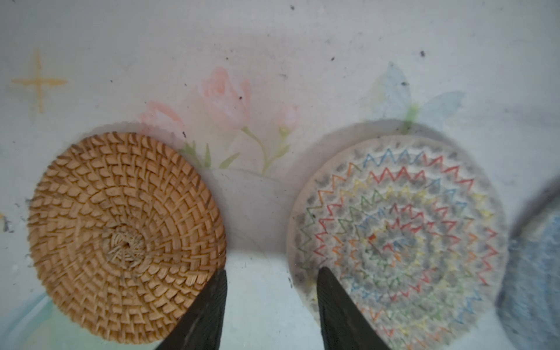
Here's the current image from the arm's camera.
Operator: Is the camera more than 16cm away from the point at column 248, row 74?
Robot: no
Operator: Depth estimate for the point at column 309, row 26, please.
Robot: 9.7cm
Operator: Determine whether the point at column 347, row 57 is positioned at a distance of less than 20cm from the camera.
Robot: yes
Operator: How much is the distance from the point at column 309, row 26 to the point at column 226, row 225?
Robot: 10.3cm
